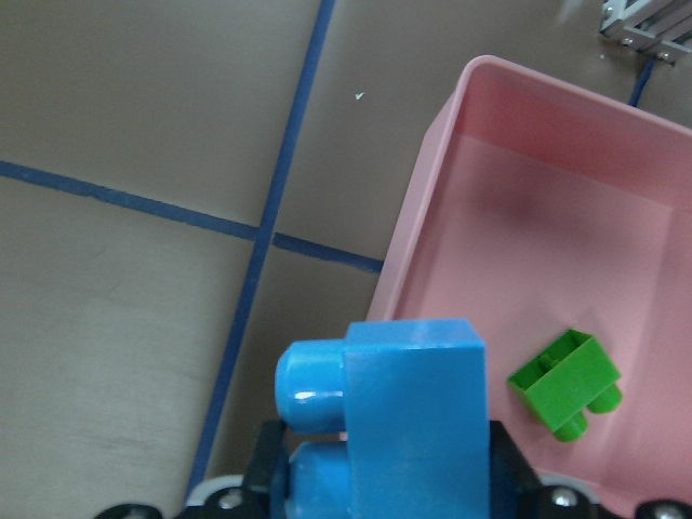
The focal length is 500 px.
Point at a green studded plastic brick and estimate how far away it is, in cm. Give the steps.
Location: (573, 375)
Opposite edges: (534, 414), (607, 357)
Apparent span = sqrt((607 - 534)**2 + (414 - 357)**2) = 93 px
Physical span ~ 6.5 cm
Depth = focal length * physical span / apparent span = 500 * 6.5 / 93 = 34.9 cm
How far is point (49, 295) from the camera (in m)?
0.345
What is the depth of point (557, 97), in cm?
28.2
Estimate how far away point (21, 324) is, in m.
0.343
